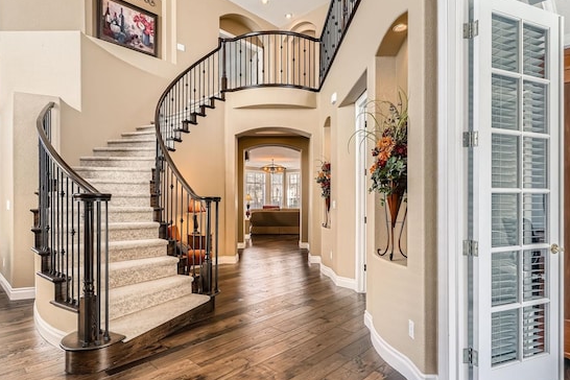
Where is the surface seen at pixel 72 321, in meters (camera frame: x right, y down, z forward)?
(-1.76, 1.08, 2.75)

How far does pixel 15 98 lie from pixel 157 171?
1912mm

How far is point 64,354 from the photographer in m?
2.67

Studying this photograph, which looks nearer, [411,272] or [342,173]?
[411,272]

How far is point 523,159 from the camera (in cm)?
219

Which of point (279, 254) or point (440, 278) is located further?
point (279, 254)

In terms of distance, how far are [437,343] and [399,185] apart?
110cm

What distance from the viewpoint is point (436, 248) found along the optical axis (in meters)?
2.15

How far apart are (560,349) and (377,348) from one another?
1.19 metres

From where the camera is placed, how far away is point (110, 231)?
359cm

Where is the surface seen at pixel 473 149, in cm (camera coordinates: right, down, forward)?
(111, -24, 207)

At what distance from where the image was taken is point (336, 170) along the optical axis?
16.2 feet

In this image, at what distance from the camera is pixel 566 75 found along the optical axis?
108 inches

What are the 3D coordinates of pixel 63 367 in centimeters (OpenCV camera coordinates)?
(-164, 132, 245)

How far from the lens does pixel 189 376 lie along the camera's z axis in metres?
2.35

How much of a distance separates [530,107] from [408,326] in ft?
5.35

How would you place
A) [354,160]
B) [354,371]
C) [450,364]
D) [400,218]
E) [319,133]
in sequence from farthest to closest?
1. [319,133]
2. [354,160]
3. [400,218]
4. [354,371]
5. [450,364]

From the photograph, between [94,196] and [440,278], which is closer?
[440,278]

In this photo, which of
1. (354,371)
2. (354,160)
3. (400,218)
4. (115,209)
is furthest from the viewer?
(354,160)

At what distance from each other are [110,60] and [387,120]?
5095 millimetres

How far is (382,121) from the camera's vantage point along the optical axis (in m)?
3.11

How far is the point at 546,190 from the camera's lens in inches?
88.7

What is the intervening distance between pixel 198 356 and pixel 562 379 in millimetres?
2535
